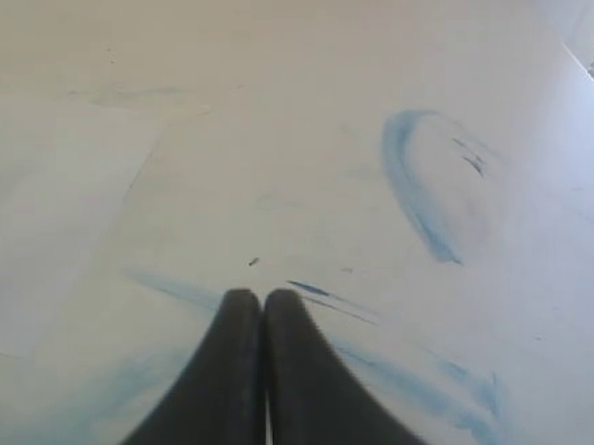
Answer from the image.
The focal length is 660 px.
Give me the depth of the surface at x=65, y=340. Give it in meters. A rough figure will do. 0.31 m.
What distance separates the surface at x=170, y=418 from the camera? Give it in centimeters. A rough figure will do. 8 cm.
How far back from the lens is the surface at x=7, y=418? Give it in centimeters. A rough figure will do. 28 cm.
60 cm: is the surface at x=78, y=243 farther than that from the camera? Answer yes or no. No.
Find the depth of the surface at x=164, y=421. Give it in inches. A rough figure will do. 3 in.
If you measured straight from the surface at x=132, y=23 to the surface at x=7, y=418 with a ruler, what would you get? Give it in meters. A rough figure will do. 0.40 m.
